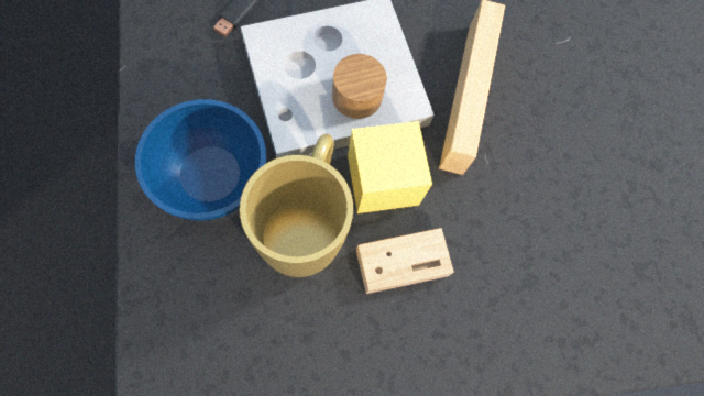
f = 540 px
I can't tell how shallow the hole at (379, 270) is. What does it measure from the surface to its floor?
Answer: Roughly 0.4 cm
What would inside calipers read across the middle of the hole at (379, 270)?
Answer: Roughly 0.6 cm
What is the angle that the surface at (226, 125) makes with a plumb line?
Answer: Roughly 32 degrees
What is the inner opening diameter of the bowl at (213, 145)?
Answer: Roughly 8.4 cm
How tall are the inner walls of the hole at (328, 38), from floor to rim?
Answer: Roughly 1.1 cm
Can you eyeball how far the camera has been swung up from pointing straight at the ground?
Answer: Roughly 18 degrees
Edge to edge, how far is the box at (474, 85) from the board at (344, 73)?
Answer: Roughly 1.6 cm
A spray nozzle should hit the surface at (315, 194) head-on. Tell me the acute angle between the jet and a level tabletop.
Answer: Roughly 5 degrees
